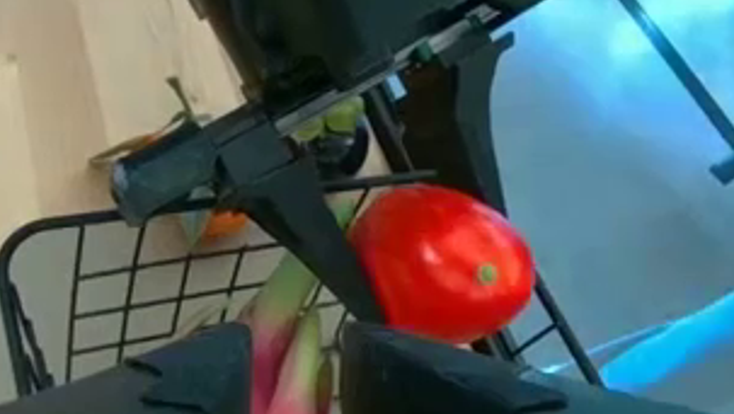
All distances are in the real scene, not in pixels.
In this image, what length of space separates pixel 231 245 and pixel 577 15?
2469 mm

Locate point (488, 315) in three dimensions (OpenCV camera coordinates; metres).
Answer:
(0.039, 0.037, 0.275)

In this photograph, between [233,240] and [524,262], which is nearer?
[524,262]

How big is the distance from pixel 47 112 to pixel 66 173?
0.049 m

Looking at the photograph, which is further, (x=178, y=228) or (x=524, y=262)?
(x=178, y=228)

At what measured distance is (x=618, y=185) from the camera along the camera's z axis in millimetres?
2226

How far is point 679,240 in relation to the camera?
7.114ft

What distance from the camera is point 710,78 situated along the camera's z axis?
108.58 inches

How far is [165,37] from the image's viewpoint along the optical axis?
547 mm

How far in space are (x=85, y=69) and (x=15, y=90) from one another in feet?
0.167

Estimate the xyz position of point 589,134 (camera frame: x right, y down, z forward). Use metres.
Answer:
(0.603, -0.200, 2.326)

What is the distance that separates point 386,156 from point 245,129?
0.310 meters

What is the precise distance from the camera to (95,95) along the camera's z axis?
0.488 metres

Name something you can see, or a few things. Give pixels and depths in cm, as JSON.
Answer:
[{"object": "red tomato", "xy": [444, 262], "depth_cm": 27.1}]

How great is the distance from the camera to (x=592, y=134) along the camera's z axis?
2331 mm

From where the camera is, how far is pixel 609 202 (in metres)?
2.167

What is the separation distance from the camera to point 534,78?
2.397m
